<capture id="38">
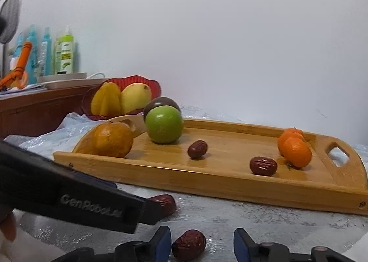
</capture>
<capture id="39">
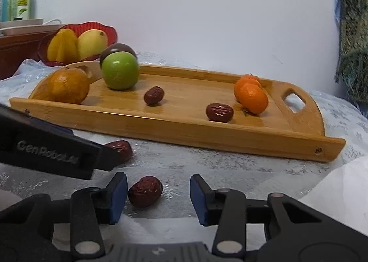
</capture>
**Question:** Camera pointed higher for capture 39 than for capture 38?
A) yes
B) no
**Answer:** B)

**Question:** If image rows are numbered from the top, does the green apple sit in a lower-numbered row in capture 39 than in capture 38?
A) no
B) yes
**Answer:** B)

